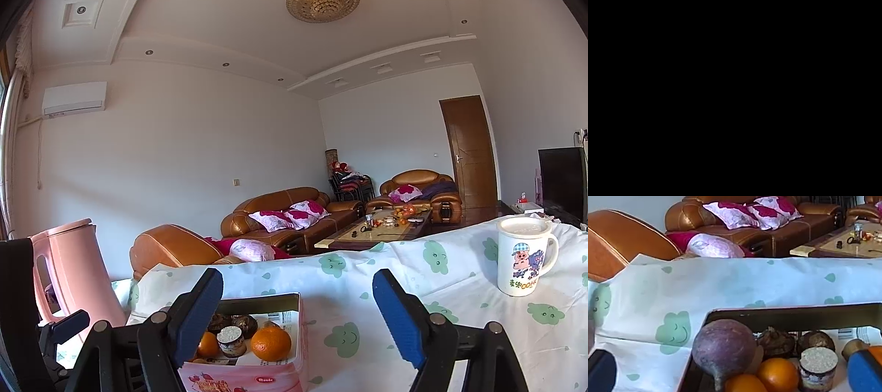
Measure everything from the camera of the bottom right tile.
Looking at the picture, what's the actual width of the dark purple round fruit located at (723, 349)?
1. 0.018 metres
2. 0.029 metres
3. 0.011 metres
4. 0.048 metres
4
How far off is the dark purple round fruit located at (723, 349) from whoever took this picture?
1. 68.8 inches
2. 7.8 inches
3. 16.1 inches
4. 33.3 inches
2
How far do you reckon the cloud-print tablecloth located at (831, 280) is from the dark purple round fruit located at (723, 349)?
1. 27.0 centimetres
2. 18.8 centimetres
2
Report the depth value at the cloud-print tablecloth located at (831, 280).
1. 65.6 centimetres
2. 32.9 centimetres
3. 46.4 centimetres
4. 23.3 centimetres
2
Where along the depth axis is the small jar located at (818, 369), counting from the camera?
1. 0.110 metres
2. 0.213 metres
2
